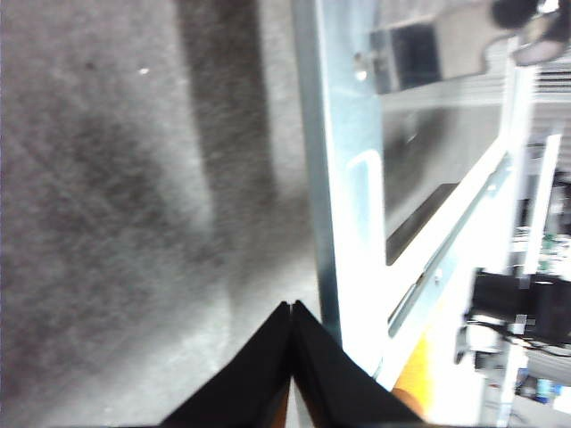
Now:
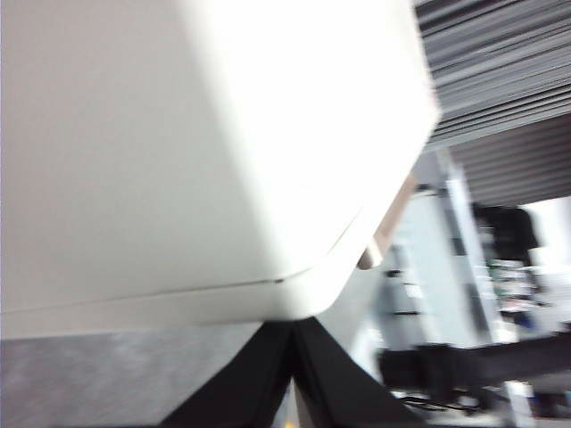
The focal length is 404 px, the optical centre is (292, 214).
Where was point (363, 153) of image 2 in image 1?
out of view
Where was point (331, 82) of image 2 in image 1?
out of view
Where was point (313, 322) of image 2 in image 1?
on the gripper
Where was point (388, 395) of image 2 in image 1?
on the gripper
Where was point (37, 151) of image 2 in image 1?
out of view
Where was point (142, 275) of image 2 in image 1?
out of view
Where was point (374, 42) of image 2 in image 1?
out of view
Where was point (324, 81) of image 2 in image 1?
out of view
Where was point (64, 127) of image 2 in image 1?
out of view
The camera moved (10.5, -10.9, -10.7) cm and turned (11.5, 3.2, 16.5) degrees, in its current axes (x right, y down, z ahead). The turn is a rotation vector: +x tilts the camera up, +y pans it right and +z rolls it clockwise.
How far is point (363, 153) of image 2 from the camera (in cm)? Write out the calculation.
Match in image 1: out of view, so can't triangulate
Depth ≈ 14.6 cm
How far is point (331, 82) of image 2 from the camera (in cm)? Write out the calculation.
Match in image 1: out of view, so can't triangulate
Depth ≈ 12.6 cm
